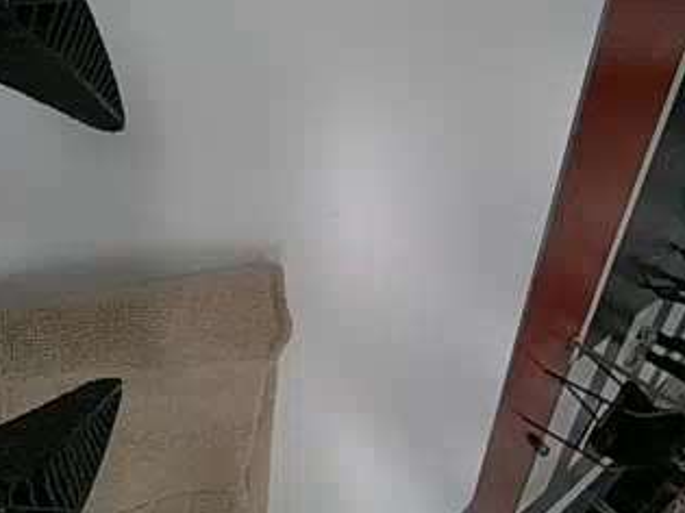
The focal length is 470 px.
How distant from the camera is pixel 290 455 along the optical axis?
433 mm

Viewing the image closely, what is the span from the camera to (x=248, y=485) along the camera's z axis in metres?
0.38

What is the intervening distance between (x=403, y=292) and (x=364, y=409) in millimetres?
136

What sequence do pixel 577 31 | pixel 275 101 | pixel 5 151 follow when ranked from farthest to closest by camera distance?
pixel 577 31 > pixel 275 101 > pixel 5 151

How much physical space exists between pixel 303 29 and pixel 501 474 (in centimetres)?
413.5

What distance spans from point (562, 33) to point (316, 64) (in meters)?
0.25

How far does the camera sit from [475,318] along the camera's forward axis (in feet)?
1.75

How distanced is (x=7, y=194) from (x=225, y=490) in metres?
0.27

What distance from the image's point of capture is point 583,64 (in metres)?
0.44

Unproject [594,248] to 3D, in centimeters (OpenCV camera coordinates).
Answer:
(143.5, -4.4, 276.9)

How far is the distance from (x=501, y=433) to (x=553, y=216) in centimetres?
170.6

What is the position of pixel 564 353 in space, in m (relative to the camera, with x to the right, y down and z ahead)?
(1.487, 0.652, 3.257)

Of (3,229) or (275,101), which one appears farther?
(275,101)

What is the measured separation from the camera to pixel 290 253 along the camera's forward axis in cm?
32.4

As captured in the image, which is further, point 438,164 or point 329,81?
point 438,164

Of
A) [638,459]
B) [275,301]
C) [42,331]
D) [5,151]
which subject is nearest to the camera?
[5,151]

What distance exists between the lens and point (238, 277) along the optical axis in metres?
0.29

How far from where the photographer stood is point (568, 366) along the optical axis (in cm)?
340.7

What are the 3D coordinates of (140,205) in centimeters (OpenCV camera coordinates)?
(-10.8, -2.7, 24.4)

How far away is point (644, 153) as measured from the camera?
2604 millimetres

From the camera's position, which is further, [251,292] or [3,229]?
[251,292]

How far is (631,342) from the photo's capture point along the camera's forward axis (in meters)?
4.07

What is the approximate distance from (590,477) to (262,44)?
270.34 inches
